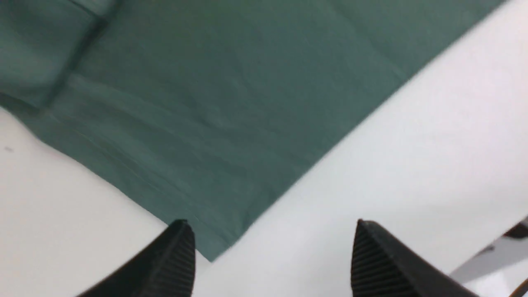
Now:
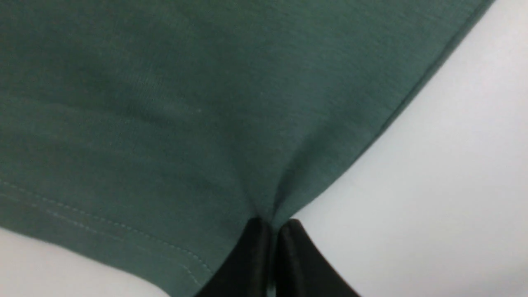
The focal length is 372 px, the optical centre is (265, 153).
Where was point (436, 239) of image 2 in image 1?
[347, 253]
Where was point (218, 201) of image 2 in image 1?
[237, 206]
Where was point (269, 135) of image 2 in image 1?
[276, 176]
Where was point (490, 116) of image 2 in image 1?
[380, 190]
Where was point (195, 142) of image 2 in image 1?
[236, 172]
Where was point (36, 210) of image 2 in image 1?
[133, 191]
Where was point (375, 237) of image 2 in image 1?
[315, 245]
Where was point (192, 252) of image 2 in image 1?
[212, 234]
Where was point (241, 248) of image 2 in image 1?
on the gripper
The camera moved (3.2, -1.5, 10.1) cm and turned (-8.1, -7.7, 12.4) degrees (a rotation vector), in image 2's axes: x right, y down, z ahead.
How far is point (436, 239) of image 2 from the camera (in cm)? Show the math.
In image 1: (347, 253)
Lens distortion: small
With the camera's turn undone = (347, 253) rotated by (8.1, 7.7, -12.4) degrees = (413, 176)
Disparity in y = 176 − 239 = -63 px
Pixels from centre = 176 − 153 = 23 px
Depth = (focal length × move down − pixels from centre × move ahead) / disparity = (372 × (-1.5) − 23 × 10.1) / (-63) = (-558 − 232.3) / (-63) = -790.3 / (-63) = 12.5 cm
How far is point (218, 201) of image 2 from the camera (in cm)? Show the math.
In image 1: (237, 206)
Lens distortion: small
With the camera's turn undone = (237, 206) rotated by (8.1, 7.7, -12.4) degrees = (293, 153)
Disparity in x = 293 − 218 = 75 px
Pixels from centre = 293 − 265 = 28 px
Depth = (focal length × move right − pixels from centre × move ahead) / disparity = (372 × 3.2 − 28 × 10.1) / 75 = (1190.4 − 282.8) / 75 = 907.6 / 75 = 12.1 cm
